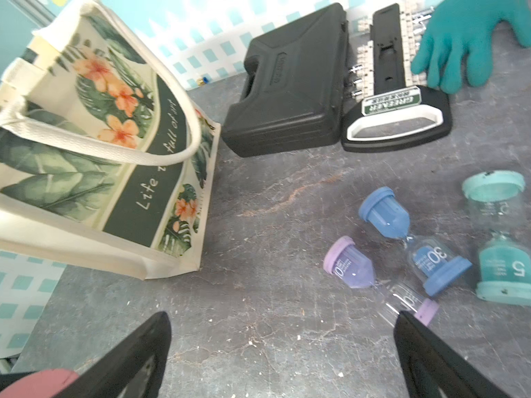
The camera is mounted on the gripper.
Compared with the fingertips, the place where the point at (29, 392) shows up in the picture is lower.
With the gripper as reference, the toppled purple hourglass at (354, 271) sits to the right.
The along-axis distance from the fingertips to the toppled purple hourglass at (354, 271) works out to 11.2 centimetres.
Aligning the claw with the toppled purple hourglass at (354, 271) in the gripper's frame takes 6.9 centimetres to the right and 7.3 centimetres down.
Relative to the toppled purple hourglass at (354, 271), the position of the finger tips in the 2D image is lower.
